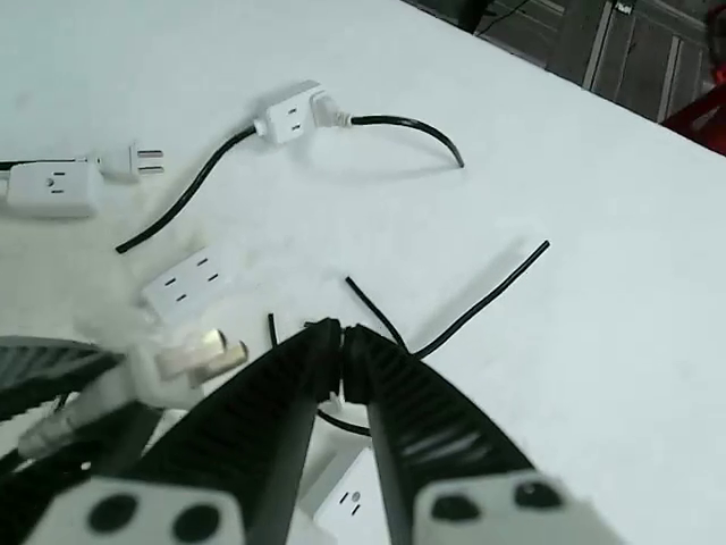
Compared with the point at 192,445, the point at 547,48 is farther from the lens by one hundred thirty-three centimetres.
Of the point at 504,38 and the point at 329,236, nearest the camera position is the point at 329,236.
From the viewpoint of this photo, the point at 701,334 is thirty-nine centimetres away.
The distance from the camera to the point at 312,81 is thirty-seven centimetres.
